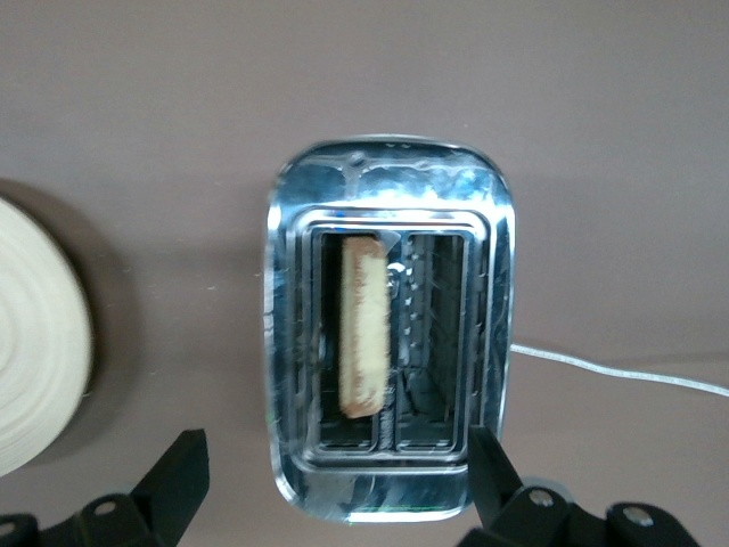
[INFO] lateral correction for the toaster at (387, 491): right
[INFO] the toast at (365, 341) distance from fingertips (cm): 7.4
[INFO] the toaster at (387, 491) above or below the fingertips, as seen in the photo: below
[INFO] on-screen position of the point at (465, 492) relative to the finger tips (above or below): below
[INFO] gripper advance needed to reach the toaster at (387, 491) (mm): 112
